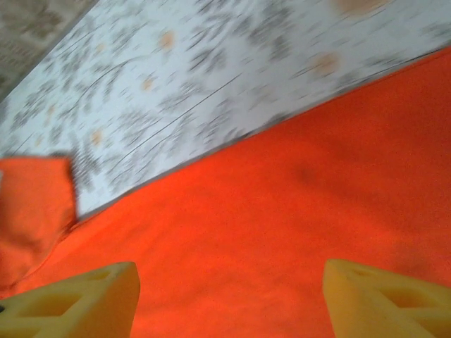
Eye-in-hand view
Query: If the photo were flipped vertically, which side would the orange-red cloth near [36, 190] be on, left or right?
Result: left
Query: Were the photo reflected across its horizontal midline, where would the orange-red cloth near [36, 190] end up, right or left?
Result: left
